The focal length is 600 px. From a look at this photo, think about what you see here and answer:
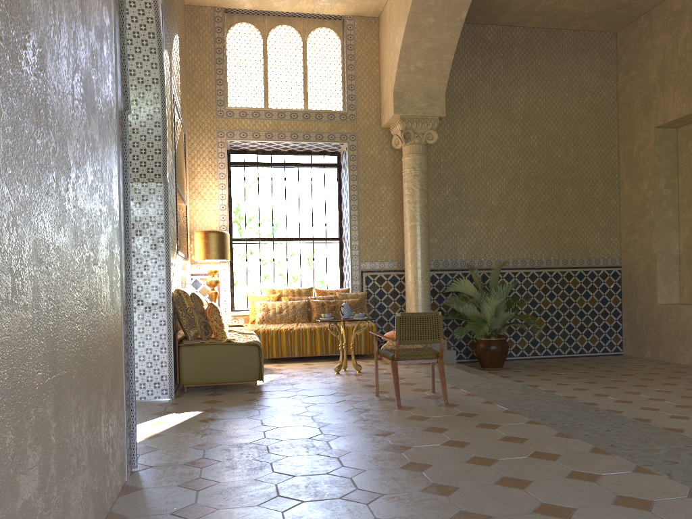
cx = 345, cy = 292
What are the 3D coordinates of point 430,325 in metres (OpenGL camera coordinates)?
(1.11, -0.42, -7.82)

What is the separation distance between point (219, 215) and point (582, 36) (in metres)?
10.3

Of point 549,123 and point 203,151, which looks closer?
point 203,151

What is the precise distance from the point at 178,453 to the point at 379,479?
2.08m

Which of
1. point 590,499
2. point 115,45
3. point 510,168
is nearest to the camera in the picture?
point 590,499

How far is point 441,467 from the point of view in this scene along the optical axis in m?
5.05

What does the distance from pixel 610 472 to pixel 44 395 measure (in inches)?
165

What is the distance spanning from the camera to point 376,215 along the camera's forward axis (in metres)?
14.3

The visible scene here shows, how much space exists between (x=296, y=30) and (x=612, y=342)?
11.1 m

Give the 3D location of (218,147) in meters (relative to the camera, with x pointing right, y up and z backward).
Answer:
(-2.89, 3.30, -13.59)

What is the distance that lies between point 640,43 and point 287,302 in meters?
10.6

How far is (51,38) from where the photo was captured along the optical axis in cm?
309

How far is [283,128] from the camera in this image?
13.9 m

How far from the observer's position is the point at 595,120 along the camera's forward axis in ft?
50.4

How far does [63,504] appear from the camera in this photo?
10.2 ft

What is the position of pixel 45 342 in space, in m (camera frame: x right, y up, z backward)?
(-1.44, -0.24, -2.87)

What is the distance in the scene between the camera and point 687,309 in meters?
13.3

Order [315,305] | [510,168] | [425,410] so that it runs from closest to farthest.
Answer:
1. [425,410]
2. [315,305]
3. [510,168]

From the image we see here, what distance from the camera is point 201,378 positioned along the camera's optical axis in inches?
356

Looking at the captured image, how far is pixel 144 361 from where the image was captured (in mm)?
8515

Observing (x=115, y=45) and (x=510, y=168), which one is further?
(x=510, y=168)

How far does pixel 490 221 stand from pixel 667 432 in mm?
8709
